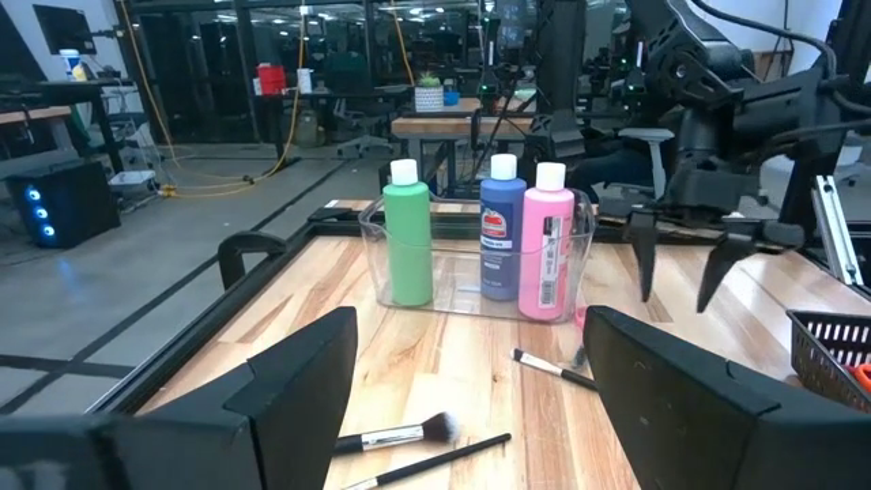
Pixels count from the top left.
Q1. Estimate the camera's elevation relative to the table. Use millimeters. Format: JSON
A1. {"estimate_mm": 277}

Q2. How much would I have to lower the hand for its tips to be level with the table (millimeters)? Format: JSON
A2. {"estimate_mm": 213}

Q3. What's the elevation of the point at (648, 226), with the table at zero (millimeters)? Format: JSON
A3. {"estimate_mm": 108}

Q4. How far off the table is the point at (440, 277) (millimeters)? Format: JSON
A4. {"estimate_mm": 38}

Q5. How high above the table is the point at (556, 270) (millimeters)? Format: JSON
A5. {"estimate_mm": 64}

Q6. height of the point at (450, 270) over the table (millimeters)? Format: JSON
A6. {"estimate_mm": 48}

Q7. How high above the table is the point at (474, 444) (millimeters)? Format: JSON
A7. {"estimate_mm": 0}

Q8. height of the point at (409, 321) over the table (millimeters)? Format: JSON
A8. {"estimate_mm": 0}

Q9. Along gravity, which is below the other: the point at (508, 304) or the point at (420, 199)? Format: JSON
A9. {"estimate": "point at (508, 304)"}

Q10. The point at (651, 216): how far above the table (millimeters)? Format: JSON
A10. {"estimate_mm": 118}

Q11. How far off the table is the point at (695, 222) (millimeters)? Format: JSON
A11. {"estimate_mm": 112}

